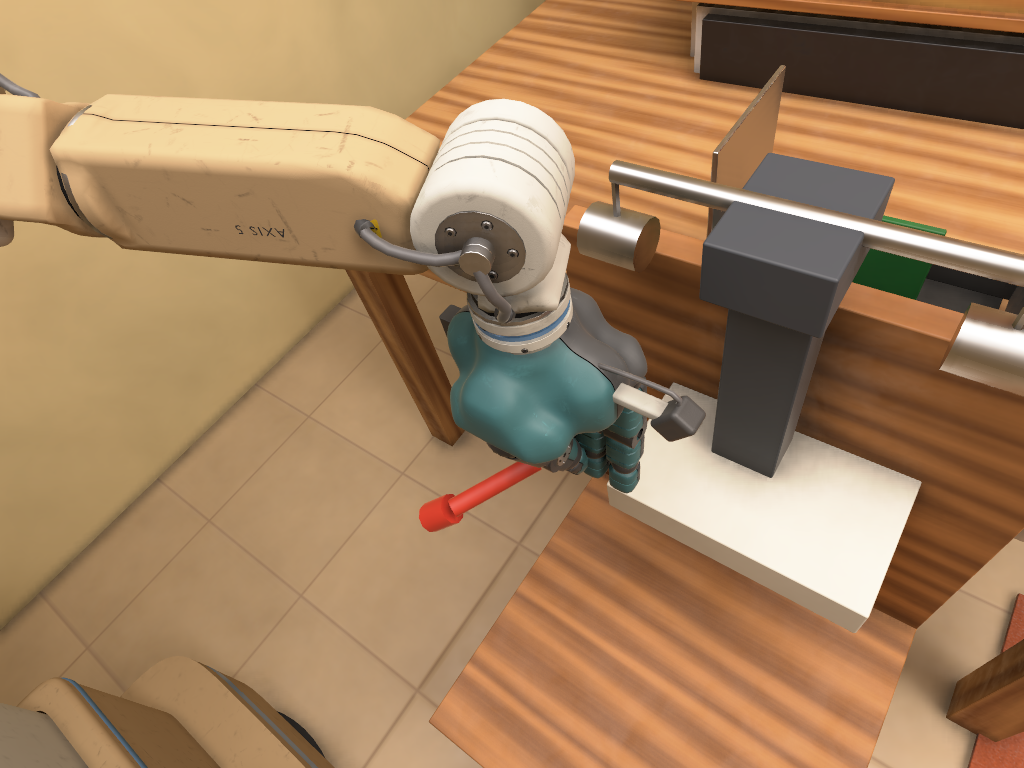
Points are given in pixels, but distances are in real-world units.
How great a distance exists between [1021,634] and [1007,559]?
0.15 meters

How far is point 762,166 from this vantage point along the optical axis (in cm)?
42.0

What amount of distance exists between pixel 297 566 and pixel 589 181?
1.09m

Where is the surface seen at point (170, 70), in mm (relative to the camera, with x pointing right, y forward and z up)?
(-735, 1368, 674)

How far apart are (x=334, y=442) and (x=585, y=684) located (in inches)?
42.54

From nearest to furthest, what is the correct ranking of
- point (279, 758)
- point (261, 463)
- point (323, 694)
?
1. point (279, 758)
2. point (323, 694)
3. point (261, 463)

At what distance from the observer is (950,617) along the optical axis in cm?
117.5

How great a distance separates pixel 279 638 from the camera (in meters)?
1.39

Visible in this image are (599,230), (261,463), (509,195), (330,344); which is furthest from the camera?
(330,344)

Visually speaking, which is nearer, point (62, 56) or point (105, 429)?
point (62, 56)

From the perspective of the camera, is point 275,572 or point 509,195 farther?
point 275,572

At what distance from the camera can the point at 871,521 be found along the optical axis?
55.0 centimetres

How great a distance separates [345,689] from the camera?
1.30 m

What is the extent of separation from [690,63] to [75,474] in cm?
163.0

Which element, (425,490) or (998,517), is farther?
(425,490)

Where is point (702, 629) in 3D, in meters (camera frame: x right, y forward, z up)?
(0.240, 0.800, -0.309)

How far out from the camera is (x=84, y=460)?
60.51 inches

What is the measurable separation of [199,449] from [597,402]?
1.67m

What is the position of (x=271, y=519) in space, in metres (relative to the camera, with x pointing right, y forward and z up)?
(-0.596, 1.575, -0.336)

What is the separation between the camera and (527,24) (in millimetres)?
1345

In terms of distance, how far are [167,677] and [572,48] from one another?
1418mm

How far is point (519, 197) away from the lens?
0.894 ft

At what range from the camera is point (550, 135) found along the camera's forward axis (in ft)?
1.00
